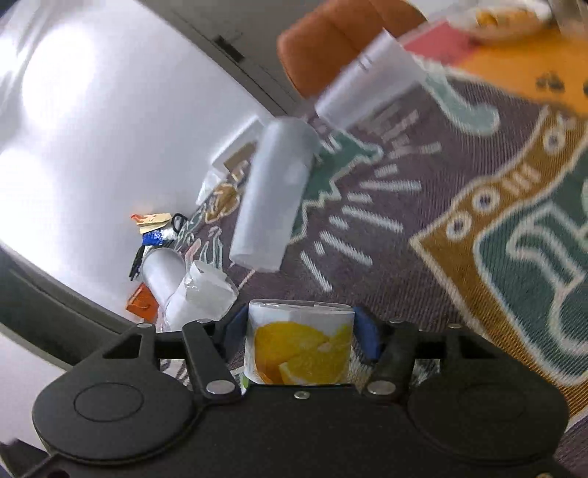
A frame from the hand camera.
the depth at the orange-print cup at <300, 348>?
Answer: 11.0 cm
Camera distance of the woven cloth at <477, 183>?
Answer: 17.2 cm
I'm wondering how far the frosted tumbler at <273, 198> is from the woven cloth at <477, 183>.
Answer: 19.8 cm
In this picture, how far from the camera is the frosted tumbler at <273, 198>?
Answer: 28.7 cm
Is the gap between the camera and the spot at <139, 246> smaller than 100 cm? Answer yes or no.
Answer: No
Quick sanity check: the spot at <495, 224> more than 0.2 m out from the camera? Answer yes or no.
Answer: No
